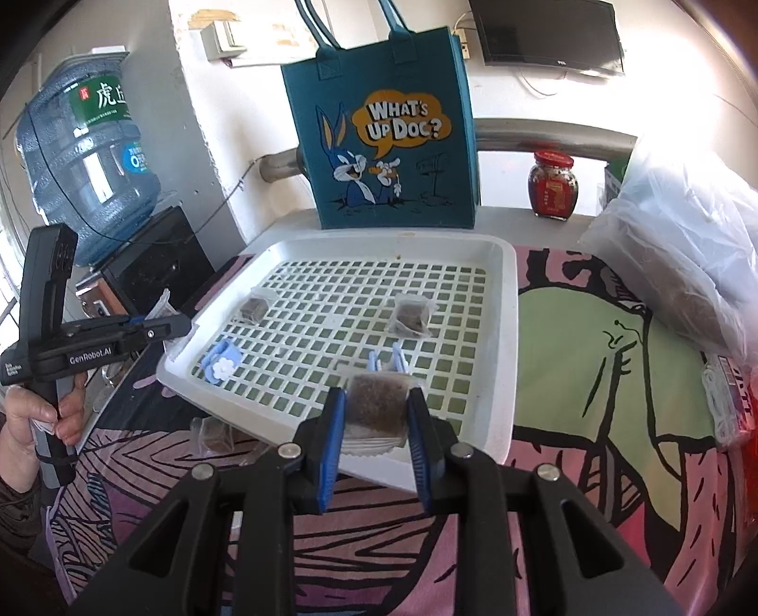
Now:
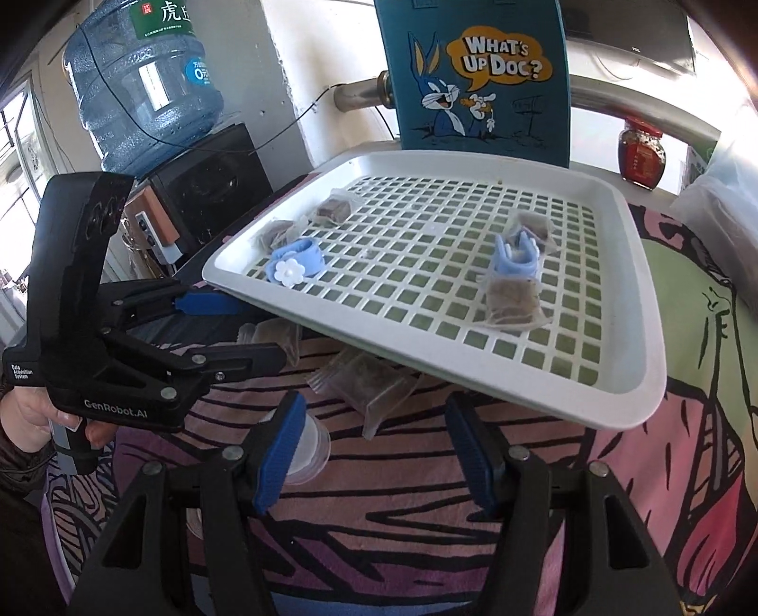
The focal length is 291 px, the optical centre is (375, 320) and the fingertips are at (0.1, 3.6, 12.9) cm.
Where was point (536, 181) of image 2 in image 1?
[432, 252]
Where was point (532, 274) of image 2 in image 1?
[398, 369]
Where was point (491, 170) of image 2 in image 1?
[391, 246]
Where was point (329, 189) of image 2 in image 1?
[249, 287]
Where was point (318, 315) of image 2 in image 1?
[240, 414]
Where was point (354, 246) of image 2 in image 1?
[270, 344]
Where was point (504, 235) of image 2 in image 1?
[387, 324]
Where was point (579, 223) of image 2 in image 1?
[468, 292]
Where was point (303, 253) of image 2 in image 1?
[226, 355]
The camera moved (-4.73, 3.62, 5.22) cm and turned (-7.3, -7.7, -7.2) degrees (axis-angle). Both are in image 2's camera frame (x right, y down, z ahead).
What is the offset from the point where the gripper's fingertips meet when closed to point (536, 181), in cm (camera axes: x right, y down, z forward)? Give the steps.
In image 1: (432, 252)
Lens distortion: too large to triangulate
Depth by eye ≈ 23.2 cm
Right of the camera ≈ 16.0 cm
Down from the camera ≈ -13.7 cm
From the fingertips = (right, down, depth) − fingertips = (16.0, -13.7, 23.2) − (0.1, 3.6, 12.9) = (15.9, -17.3, 10.3) cm
If I closed now, would that point be between the fingertips? no
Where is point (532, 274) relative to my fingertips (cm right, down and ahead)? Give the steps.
In image 1: (398, 369)
Lens distortion: too large to triangulate
Depth by eye ≈ 14.2 cm
Right of the camera ≈ 8.7 cm
Down from the camera ≈ -2.5 cm
From the fingertips = (right, down, depth) − fingertips = (8.7, -2.5, 14.2) − (0.1, 3.6, 12.9) = (8.6, -6.1, 1.3) cm
If I closed now, would that point be between the fingertips? no
